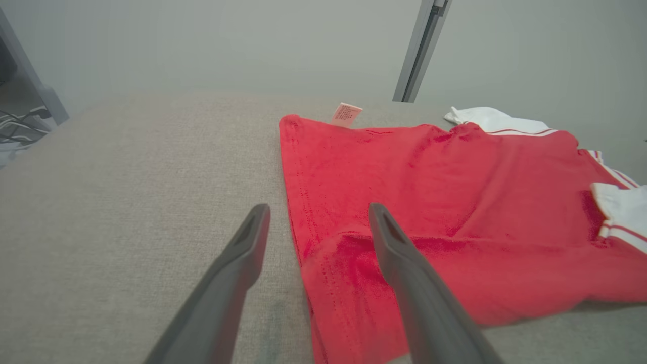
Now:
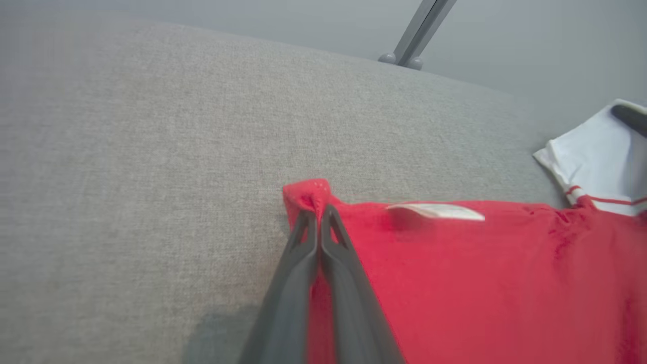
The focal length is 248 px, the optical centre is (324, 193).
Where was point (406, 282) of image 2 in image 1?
[341, 165]
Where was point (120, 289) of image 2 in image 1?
[214, 157]
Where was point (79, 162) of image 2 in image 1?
[201, 127]
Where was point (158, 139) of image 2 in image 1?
[232, 121]
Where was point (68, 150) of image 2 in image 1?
[197, 124]
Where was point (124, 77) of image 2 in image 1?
[219, 104]
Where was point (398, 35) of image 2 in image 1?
[393, 90]
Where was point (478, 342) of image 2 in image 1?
[377, 186]
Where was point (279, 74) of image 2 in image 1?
[292, 101]
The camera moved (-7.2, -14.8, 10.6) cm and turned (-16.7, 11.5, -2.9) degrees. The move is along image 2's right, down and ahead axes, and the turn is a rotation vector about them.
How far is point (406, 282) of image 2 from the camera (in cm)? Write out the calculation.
Match in image 1: (341, 165)
Lens distortion: small
Without the rotation = (341, 165) rotated by (16.7, -11.5, 2.9) degrees = (293, 86)
Disparity in y = 86 - 282 = -196 px
Pixels from centre = 86 - 193 = -107 px
Depth = (focal length × move down - pixels from centre × move ahead) / disparity = (248 × (-14.8) - (-107) × 10.6) / (-196) = (-3670.4 - (-1134.2)) / (-196) = -2536.2 / (-196) = 12.9 cm
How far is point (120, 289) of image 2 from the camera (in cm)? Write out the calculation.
Match in image 1: (214, 157)
Lens distortion: too large to triangulate
Depth by eye ≈ 9.5 cm
